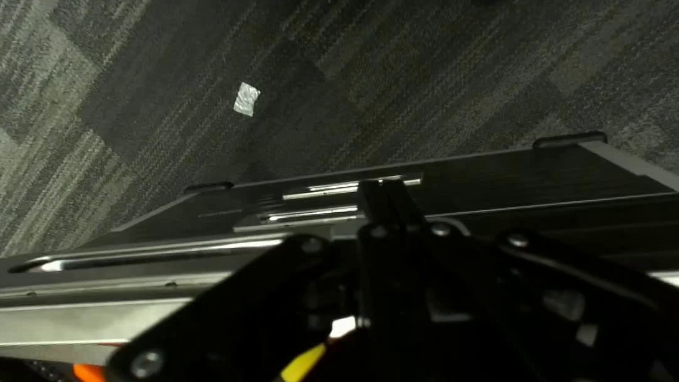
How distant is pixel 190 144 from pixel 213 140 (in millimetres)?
69

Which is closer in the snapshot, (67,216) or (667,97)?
(667,97)

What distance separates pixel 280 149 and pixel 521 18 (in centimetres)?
60.3

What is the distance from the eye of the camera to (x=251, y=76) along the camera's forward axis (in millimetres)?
1116

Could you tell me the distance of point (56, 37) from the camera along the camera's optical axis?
120.5cm

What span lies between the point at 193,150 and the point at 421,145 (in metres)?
0.585

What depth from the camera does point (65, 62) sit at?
1217mm

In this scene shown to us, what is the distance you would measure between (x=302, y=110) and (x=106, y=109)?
0.557m

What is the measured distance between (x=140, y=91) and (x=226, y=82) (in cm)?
25.1

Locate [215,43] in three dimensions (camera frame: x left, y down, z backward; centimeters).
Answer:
(30.5, -36.2, -112.0)

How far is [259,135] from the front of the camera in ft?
3.740

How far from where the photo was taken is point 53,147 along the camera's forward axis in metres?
1.290

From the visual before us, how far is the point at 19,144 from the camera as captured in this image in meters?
1.311

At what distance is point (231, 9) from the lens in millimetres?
1093

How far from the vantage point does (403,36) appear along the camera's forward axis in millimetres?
1022

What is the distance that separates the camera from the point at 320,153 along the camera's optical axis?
1.115m

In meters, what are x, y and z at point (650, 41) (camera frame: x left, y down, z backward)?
(-0.608, -0.292, -0.928)

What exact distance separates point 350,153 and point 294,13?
0.350 metres

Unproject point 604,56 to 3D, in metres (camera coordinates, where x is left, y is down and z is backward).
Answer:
(-0.531, -0.271, -0.945)
